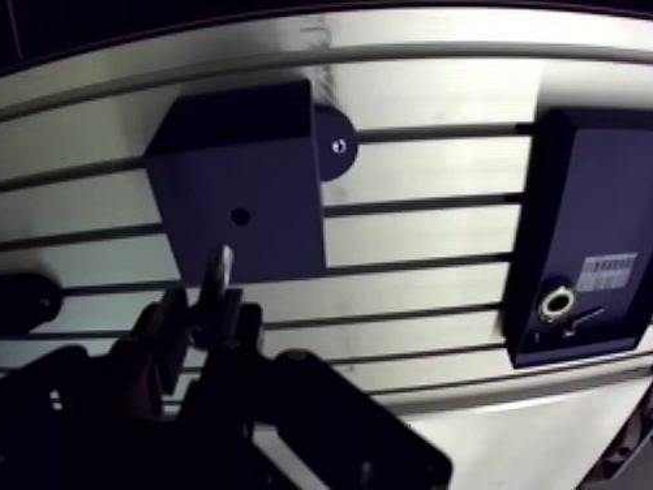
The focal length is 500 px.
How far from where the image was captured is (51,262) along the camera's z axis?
0.329 metres

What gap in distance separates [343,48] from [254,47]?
0.047 metres

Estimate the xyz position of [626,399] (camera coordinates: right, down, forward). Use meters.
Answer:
(0.333, 0.166, 0.459)

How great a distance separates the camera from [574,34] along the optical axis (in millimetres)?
241

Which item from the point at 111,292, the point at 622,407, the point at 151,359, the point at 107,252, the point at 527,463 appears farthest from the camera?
the point at 527,463

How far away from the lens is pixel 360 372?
1.367 ft

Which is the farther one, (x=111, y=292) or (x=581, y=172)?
(x=111, y=292)

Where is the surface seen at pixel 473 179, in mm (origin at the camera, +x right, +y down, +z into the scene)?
(92, -41, 301)

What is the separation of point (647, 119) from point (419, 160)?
0.152 m

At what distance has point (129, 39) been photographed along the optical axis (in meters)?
0.238

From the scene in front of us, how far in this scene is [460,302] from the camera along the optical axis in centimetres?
36.7

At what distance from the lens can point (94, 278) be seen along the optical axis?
339 millimetres

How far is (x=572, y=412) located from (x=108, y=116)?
0.506 m

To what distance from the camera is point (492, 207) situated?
0.315 m

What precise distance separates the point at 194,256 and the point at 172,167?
5.0 centimetres

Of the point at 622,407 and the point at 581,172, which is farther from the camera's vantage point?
the point at 622,407

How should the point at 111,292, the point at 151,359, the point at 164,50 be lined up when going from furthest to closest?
1. the point at 111,292
2. the point at 164,50
3. the point at 151,359

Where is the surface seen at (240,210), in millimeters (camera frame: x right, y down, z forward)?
(-40, -16, 229)

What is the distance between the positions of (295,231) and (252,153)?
1.78 inches

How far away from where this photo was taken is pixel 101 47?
238mm

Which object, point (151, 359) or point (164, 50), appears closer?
point (151, 359)

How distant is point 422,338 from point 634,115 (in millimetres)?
233

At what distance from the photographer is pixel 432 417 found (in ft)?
1.485
